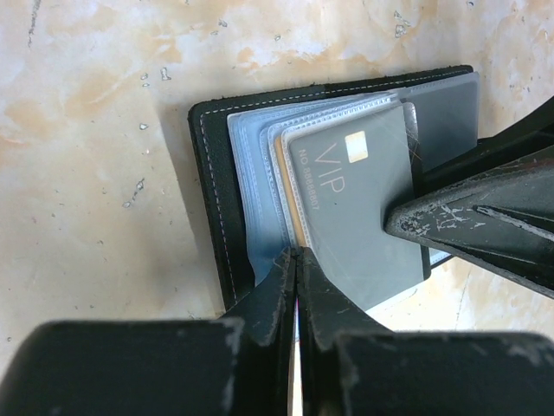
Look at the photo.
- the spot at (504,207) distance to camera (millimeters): 139
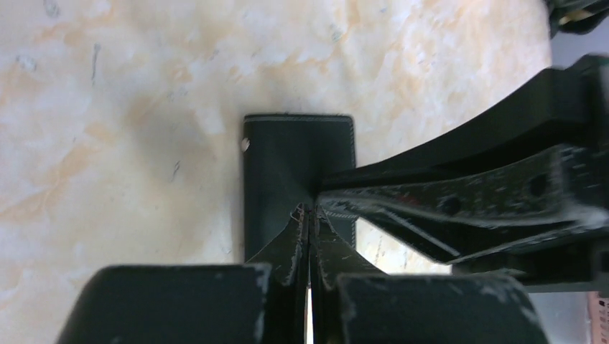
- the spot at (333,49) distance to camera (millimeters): 213
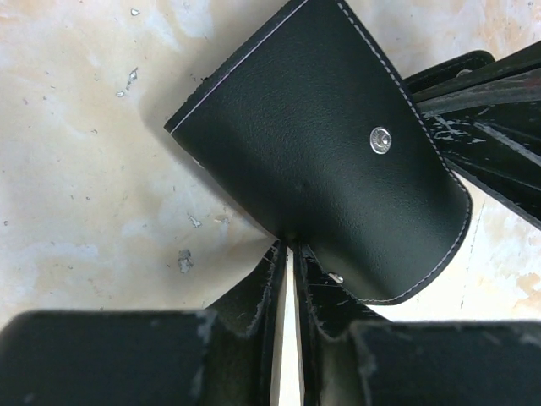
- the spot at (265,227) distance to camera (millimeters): 138
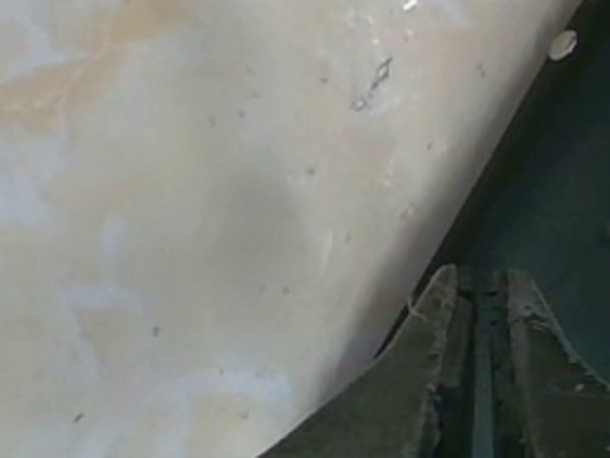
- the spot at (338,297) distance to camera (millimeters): 187
